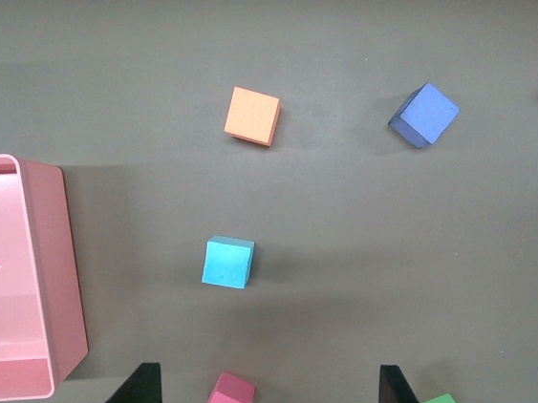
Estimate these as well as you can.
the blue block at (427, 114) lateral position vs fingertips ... Right 18.6 cm.
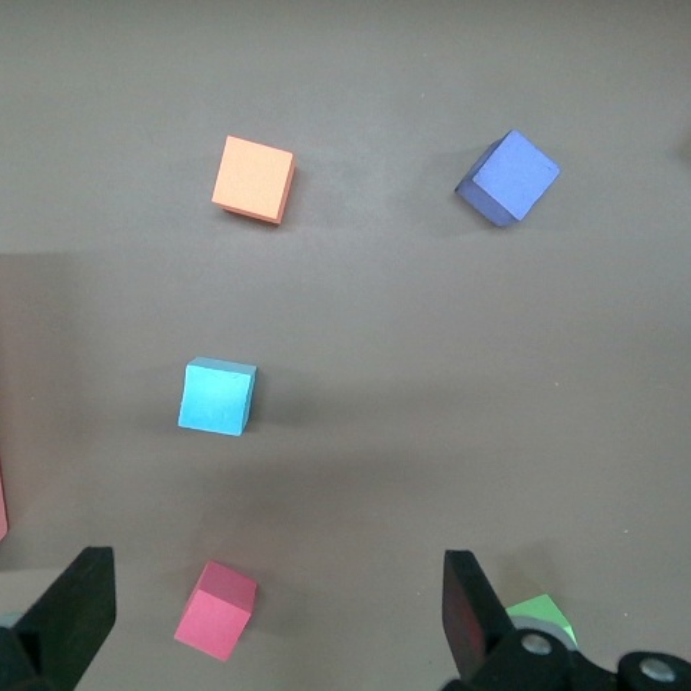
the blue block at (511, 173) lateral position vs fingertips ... Right 18.5 cm.
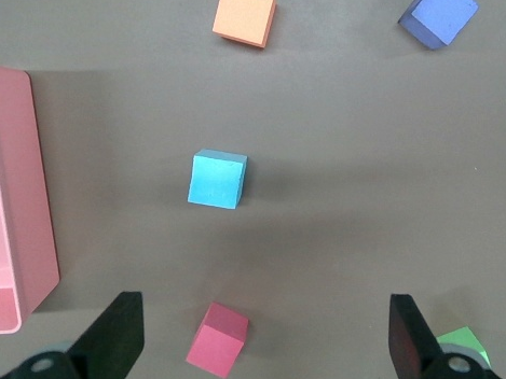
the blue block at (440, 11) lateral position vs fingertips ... Right 18.1 cm.
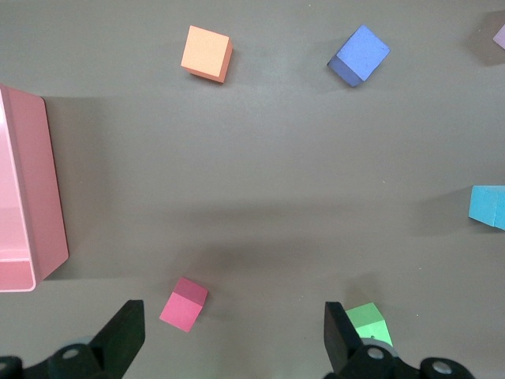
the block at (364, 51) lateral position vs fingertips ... Right 17.3 cm.
